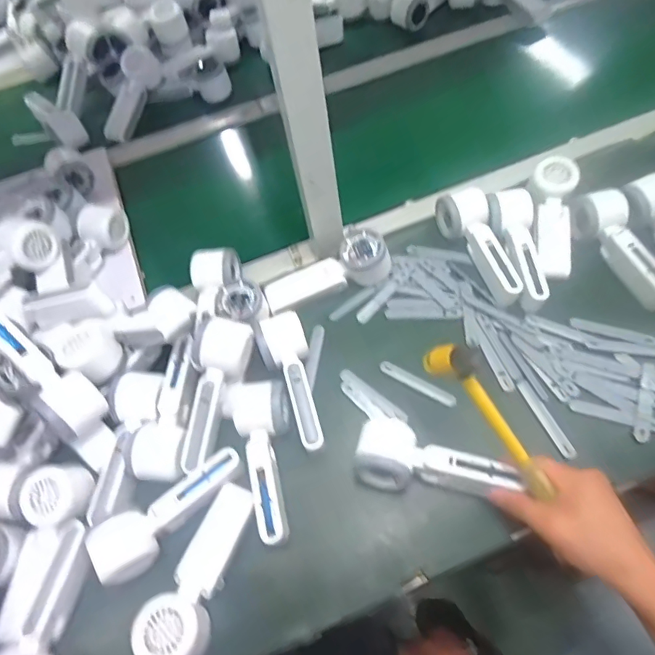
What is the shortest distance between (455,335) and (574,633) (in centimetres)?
39.8

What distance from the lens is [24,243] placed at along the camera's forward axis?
21.75 inches

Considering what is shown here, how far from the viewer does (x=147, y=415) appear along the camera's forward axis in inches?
21.53

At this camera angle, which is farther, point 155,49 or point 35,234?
point 155,49

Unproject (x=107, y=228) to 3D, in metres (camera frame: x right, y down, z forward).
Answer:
(-0.300, -0.135, 0.660)

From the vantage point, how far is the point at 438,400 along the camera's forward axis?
554 mm

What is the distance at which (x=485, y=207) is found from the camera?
0.622 metres

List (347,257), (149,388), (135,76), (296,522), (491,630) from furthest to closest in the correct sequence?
(491,630)
(135,76)
(347,257)
(149,388)
(296,522)

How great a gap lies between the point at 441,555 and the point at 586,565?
0.128 metres

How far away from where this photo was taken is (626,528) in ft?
1.344

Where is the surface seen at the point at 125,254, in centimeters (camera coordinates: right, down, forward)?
(-28.6, -10.3, 68.5)

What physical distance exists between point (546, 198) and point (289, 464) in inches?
18.51

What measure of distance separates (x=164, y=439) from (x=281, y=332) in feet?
0.575

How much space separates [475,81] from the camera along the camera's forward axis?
1257mm

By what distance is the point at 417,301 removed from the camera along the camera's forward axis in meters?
0.614

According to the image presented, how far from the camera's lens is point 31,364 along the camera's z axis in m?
0.493

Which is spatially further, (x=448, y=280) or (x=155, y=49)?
(x=155, y=49)

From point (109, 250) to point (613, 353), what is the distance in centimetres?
65.7

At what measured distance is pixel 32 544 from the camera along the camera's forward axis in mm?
485

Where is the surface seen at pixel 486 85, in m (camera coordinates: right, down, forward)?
(0.413, -0.630, 1.260)

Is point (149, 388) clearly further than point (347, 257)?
No

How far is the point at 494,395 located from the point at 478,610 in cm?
81.0

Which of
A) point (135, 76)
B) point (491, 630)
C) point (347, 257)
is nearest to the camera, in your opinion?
point (347, 257)
